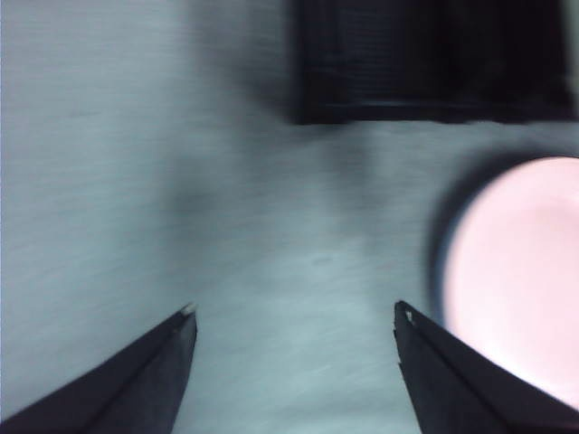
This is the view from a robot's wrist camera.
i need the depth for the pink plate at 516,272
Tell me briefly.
The pink plate at 516,272 is at a depth of 29.8 cm.
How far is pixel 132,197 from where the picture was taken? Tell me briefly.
The distance between the lens and pixel 132,197 is 27.0 cm.
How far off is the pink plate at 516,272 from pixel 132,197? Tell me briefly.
Taking depth into account, pixel 132,197 and the pink plate at 516,272 are 27.3 cm apart.
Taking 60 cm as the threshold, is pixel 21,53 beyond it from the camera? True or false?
False.
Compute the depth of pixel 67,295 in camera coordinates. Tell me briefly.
Along the camera's viewing axis, pixel 67,295 is 25.8 cm out.
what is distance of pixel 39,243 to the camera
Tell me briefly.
In this image, the depth of pixel 39,243 is roughly 25.9 cm.
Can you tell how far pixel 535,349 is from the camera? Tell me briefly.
From the lens, pixel 535,349 is about 29.4 cm away.
